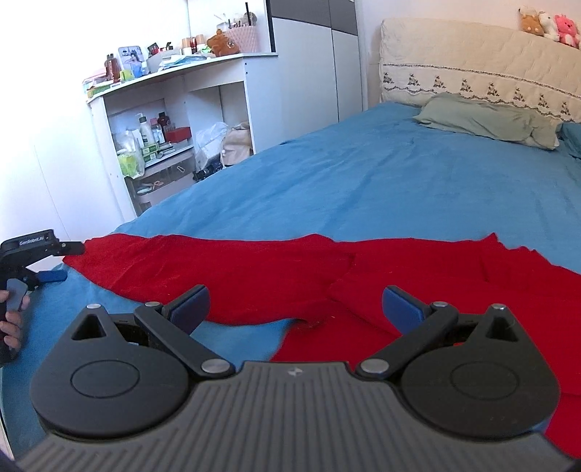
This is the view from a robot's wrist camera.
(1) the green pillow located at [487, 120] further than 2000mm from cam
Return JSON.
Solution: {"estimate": false}
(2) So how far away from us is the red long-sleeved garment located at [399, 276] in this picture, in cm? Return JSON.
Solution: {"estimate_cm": 27.0}
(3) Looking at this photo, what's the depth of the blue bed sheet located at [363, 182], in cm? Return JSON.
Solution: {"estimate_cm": 52.6}
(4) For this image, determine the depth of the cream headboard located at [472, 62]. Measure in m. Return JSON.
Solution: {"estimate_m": 1.007}
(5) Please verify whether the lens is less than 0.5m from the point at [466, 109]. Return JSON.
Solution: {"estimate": false}
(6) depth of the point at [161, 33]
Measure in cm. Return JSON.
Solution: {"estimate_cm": 91.1}
